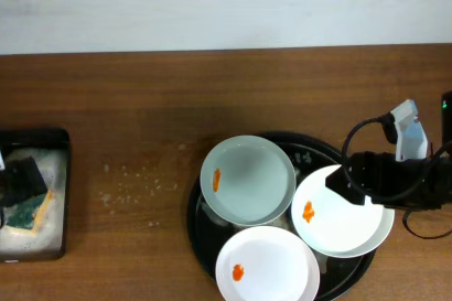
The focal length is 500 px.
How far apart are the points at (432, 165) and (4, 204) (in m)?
0.621
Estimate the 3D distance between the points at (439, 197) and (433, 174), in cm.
2.9
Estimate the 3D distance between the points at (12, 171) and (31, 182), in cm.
3.6
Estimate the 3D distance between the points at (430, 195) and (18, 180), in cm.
60.5
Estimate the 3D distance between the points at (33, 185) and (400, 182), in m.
0.565
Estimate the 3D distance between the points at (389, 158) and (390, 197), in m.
0.049
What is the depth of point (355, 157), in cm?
63.6
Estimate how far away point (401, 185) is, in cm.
61.5
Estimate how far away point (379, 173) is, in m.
0.614
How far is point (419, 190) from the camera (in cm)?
59.7
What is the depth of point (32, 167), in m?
0.828
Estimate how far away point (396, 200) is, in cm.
62.6
